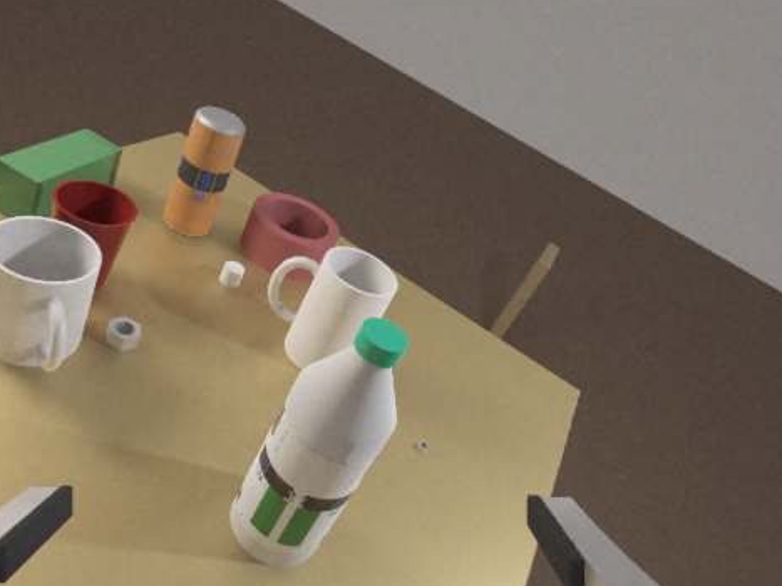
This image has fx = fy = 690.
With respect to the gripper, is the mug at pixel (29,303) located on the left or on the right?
Left, as far as I can tell.
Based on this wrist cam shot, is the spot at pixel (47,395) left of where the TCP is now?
Yes.
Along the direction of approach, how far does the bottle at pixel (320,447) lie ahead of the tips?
27.4 cm from the fingertips.
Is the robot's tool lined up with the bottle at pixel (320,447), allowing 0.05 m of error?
No.
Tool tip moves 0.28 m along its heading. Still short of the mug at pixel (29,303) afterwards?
Yes.
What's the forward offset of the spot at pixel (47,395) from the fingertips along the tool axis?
The spot at pixel (47,395): 36.9 cm.
